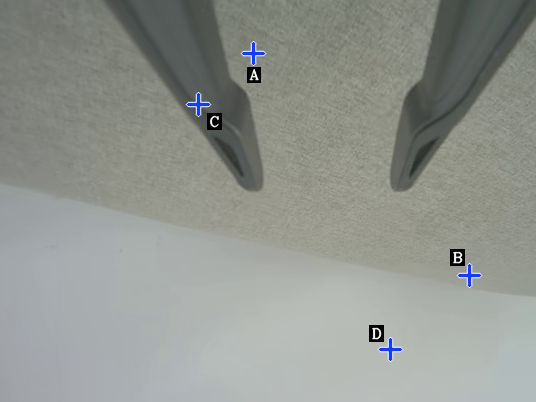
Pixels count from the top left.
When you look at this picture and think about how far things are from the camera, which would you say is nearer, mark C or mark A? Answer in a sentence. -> When mark C and mark A are compared by distance to the camera, the closer is mark C.
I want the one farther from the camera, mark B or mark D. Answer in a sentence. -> Between mark B and mark D, the greater distance from the camera belongs to mark D.
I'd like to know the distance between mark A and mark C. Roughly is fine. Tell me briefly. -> Straight-line distance, mark A to mark C: 9 cm.
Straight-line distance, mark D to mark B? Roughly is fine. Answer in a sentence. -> The distance from mark D to mark B is 18 cm.
